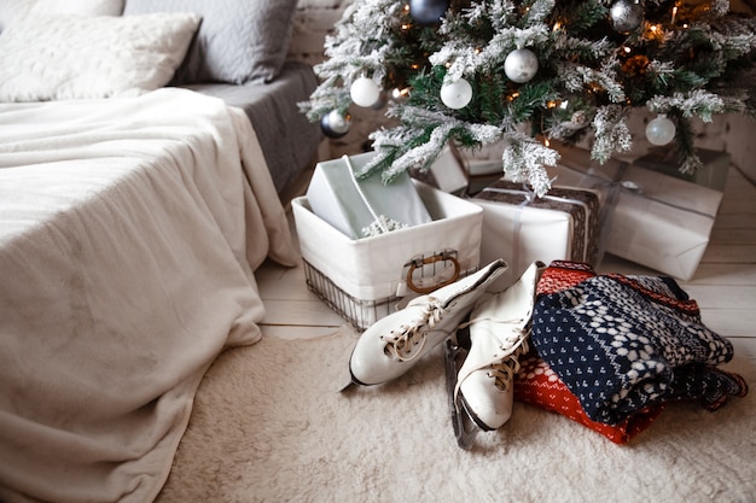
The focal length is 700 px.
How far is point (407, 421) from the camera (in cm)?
115.1
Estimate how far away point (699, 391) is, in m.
1.10
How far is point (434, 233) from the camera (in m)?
1.29
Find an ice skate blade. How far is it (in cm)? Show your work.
Pixel: (454, 408)
Opposite edges: (448, 339), (466, 449)
Span in pixels = sqrt((466 - 448)**2 + (449 - 339)**2) = 111 px
Real span ~ 17.8 cm
Depth = focal length * real span / span in pixels = 700 * 17.8 / 111 = 112.3 cm
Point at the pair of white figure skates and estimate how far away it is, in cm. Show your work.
Pixel: (453, 327)
Opposite edges: (352, 380), (530, 317)
Span in pixels = sqrt((530 - 352)**2 + (380 - 317)**2) = 189 px
Real span ~ 32.5 cm
Depth = focal length * real span / span in pixels = 700 * 32.5 / 189 = 120.4 cm
